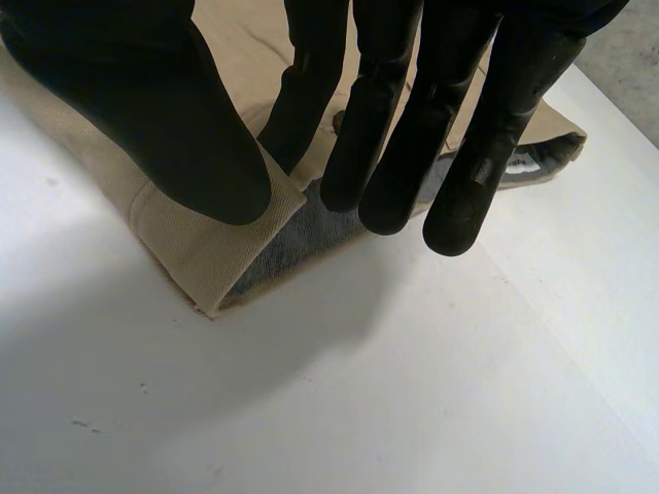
From this vantage point, how far off is the table @ <309, 391>? I need it in centimeters. Roughly is fine. (Use "NOT_FOUND" if it's out of view.)
14 centimetres.

is the point at <93, 339> further away than 20 centimetres from cam
Reply YES or NO.
NO

camera to the point at <624, 59> distance pls
I need it in centimeters. Roughly is fine.
Around 58 centimetres.

